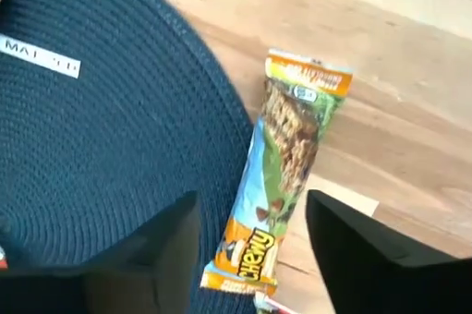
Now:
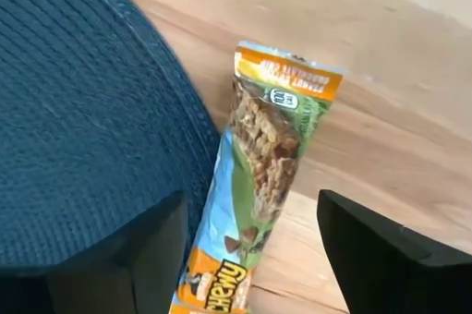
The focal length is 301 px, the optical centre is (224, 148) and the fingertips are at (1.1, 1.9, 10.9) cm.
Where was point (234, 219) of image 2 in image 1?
[264, 192]
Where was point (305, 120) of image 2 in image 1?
[322, 110]
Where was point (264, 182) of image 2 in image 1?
[289, 160]
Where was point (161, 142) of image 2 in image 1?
[205, 133]
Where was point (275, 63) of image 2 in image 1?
[298, 66]
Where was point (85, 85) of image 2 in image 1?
[148, 87]
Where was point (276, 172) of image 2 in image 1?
[299, 151]
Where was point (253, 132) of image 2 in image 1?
[280, 119]
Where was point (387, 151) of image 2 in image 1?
[394, 140]
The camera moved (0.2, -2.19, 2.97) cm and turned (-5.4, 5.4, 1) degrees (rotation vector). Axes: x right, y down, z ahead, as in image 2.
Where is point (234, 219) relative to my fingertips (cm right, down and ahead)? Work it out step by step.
Same point in image 1: (264, 192)
Lens distortion: small
Without the rotation = (264, 192) rotated by (5.4, -5.4, -1) degrees = (236, 163)
Shift in y = 163 - 219 = -56 px
Pixels from centre = 163 - 148 = 15 px
Depth = (focal length * move down - pixels from centre * move ahead) / shift = (301 * (-2.19) - 15 * 2.97) / (-56) = (-659.19 - 44.55) / (-56) = -703.74 / (-56) = 12.6 cm
Right of the camera = (x - centre x) * depth / focal length = (234 - 224) * 12.6 / 301 = 0.4 cm
Down from the camera = (y - centre y) * depth / focal length = (219 - 148) * 12.6 / 301 = 3.0 cm
Offset = (right, down, depth) - fingertips = (0.4, 3.0, 12.6) - (1.1, 1.9, 10.9) = (-0.7, 1.1, 1.7) cm
If I closed now, would that point be between the fingertips? maybe
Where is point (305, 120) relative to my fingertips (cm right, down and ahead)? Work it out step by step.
Same point in image 1: (322, 110)
Lens distortion: small
Without the rotation = (322, 110) rotated by (5.4, -5.4, -1) degrees = (292, 81)
Shift in y = 81 - 120 = -39 px
Pixels from centre = 81 - 148 = -67 px
Depth = (focal length * move down - pixels from centre * move ahead) / shift = (301 * (-2.19) - (-67) * 2.97) / (-39) = (-659.19 - (-198.99)) / (-39) = -460.2 / (-39) = 11.8 cm
Right of the camera = (x - centre x) * depth / focal length = (305 - 224) * 11.8 / 301 = 3.2 cm
Down from the camera = (y - centre y) * depth / focal length = (120 - 148) * 11.8 / 301 = -1.1 cm
Offset = (right, down, depth) - fingertips = (3.2, -1.1, 11.8) - (1.1, 1.9, 10.9) = (2.1, -3.0, 0.9) cm
If I closed now, would that point be between the fingertips? no
